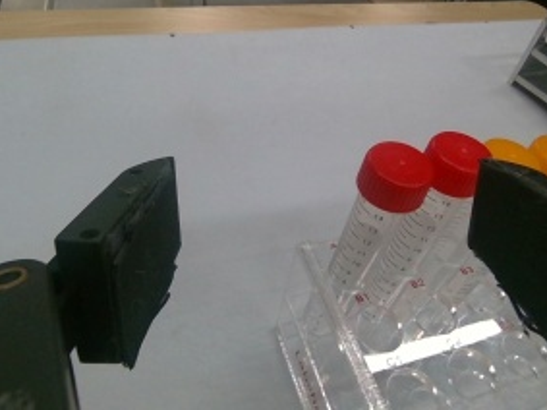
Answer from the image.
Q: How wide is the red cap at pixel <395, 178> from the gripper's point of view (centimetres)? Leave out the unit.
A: 2.0
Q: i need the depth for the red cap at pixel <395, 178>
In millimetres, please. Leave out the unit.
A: 118
